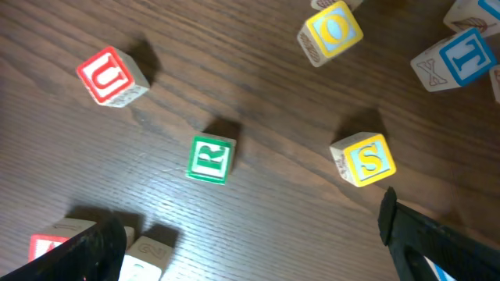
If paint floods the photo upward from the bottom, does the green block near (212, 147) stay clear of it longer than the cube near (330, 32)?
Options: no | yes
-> no
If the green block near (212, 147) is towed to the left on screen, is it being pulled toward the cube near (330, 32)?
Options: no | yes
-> no
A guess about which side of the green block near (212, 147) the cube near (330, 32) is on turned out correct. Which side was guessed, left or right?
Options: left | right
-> right
